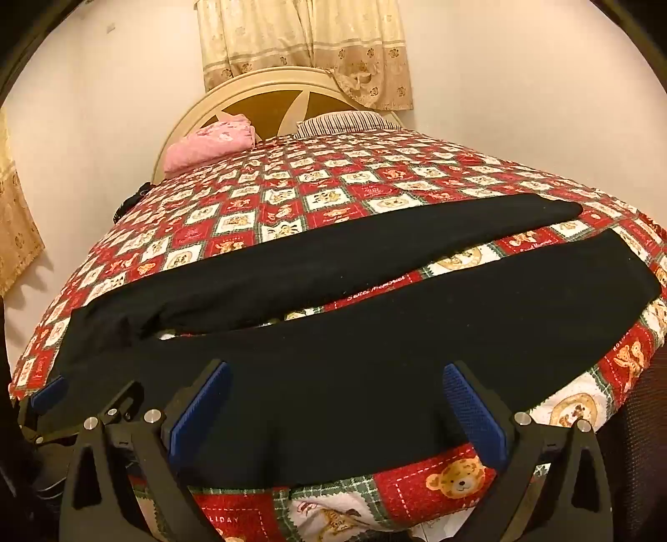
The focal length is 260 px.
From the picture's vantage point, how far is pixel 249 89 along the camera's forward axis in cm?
128.6

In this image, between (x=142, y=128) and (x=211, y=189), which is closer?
(x=211, y=189)

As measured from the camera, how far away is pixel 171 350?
23.3 cm

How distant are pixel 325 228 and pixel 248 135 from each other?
4.262 ft

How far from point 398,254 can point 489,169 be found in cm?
54.8

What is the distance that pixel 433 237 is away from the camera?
10.63 inches

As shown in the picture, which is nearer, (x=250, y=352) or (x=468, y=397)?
(x=468, y=397)

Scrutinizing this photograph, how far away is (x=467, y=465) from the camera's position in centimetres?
13.1

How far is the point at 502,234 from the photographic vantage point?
0.25m

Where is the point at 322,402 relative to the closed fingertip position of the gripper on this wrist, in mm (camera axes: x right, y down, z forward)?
(-12, 52, 55)

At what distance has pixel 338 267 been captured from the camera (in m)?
0.27

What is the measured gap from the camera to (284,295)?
0.874 feet

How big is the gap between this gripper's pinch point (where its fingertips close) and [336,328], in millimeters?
101

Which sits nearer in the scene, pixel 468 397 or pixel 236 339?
pixel 468 397

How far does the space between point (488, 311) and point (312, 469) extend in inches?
7.59

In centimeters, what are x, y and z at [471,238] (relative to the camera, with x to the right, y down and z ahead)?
(15.1, -5.5, 25.7)

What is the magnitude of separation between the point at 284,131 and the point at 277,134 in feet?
0.16

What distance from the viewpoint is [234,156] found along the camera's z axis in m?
1.20

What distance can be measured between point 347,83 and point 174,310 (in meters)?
1.83

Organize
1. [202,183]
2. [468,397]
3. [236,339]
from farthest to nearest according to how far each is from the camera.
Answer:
[202,183]
[236,339]
[468,397]

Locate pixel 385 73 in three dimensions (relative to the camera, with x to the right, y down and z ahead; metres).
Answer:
(0.356, -1.530, 1.343)

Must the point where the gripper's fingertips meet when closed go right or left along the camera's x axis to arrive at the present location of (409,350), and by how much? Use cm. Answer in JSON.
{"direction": "right", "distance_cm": 5.9}

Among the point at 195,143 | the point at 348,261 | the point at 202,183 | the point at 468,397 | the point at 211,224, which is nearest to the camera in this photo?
the point at 468,397

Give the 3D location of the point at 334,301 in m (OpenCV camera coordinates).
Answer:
(-0.002, 0.015, 0.261)

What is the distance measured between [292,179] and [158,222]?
1.346ft

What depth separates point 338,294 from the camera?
0.851 ft

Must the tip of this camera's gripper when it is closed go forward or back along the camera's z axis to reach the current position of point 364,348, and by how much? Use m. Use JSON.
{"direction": "forward", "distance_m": 0.082}
